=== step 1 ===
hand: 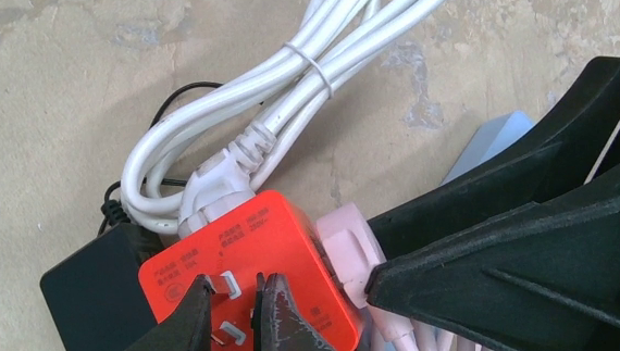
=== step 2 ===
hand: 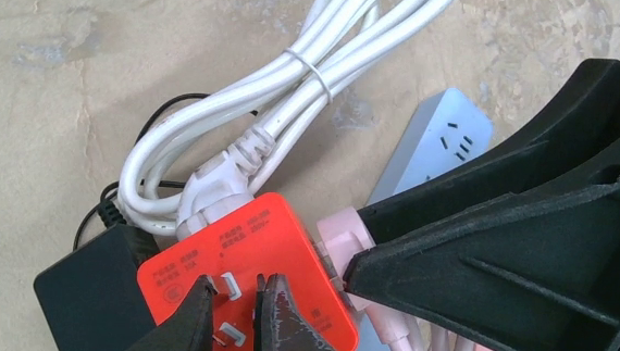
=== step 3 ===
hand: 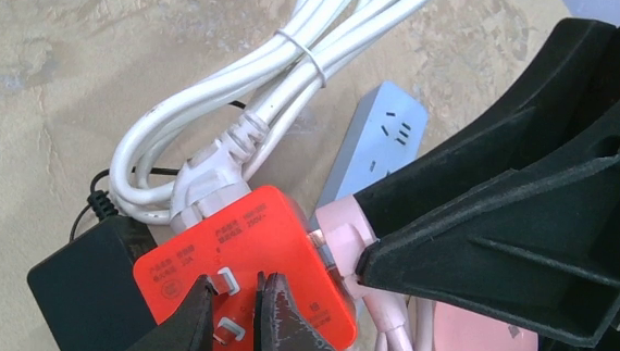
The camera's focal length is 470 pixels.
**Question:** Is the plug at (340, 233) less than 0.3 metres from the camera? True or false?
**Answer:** True

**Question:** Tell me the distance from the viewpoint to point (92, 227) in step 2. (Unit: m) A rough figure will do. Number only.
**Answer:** 0.21

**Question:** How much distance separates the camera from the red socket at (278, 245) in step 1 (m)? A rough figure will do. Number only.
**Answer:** 0.15

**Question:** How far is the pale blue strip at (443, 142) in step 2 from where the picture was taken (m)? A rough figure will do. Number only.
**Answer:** 0.29

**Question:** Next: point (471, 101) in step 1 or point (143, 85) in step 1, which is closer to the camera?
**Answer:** point (143, 85) in step 1

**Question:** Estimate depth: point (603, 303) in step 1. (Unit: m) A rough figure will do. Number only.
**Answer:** 0.15

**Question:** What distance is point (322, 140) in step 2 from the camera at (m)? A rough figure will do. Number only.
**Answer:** 0.28

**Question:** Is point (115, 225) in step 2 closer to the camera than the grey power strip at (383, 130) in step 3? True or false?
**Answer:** True

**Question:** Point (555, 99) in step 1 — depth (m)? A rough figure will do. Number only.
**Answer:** 0.35

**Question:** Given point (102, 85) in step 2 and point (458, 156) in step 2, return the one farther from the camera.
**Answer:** point (458, 156) in step 2

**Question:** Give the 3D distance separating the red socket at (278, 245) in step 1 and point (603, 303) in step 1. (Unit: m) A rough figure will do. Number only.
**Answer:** 0.10

